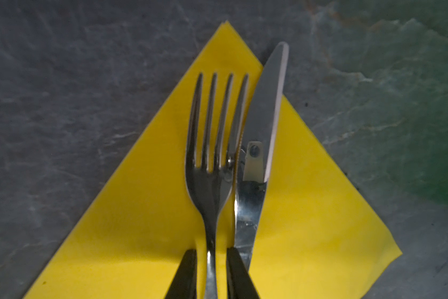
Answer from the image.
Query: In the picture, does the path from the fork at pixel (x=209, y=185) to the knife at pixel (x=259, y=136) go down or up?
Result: up
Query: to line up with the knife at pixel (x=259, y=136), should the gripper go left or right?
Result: right
